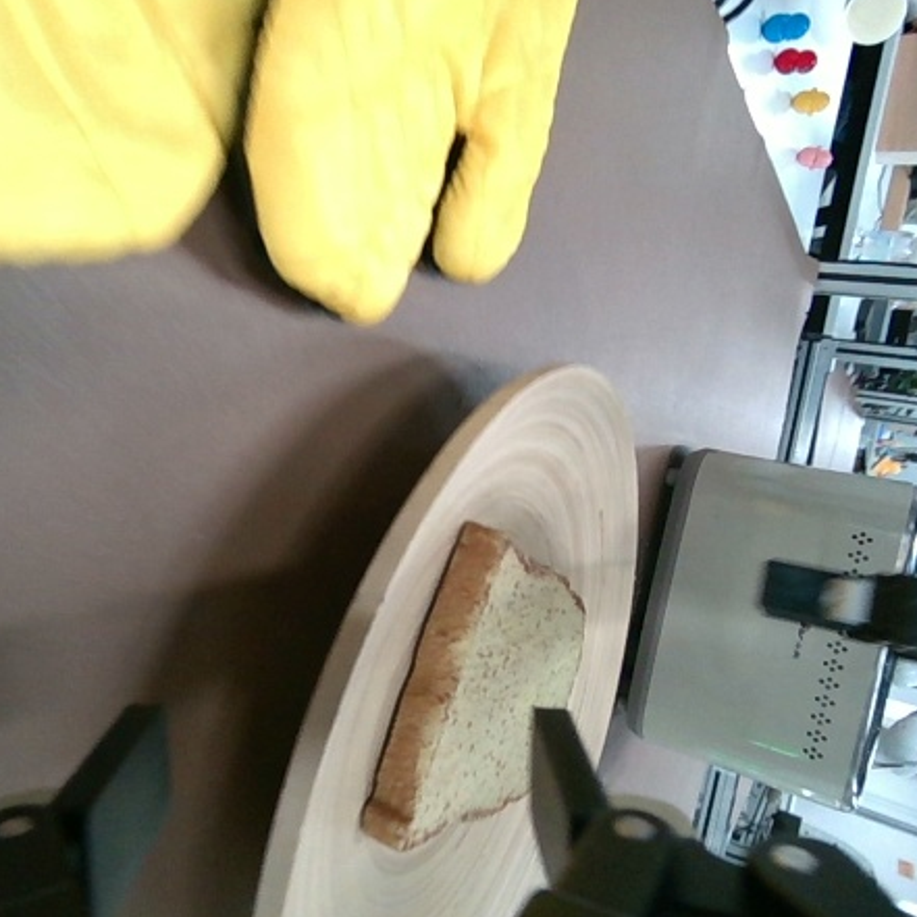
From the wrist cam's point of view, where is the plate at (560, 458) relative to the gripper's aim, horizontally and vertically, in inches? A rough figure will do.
The horizontal and vertical correction to target the plate at (560, 458) is 3 inches to the right and 2 inches up.

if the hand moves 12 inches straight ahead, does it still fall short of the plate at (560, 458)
No.

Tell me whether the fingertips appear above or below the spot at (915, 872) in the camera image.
In the camera image, the fingertips are above the spot at (915, 872).

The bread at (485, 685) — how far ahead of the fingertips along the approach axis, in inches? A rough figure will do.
Looking down the gripper's axis, the fingertips are behind the bread at (485, 685) by 3 inches.

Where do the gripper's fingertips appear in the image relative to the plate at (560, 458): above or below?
The gripper's fingertips appear below the plate at (560, 458) in the image.

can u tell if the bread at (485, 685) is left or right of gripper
To bring the tool in line with the bread at (485, 685), nudge it right.

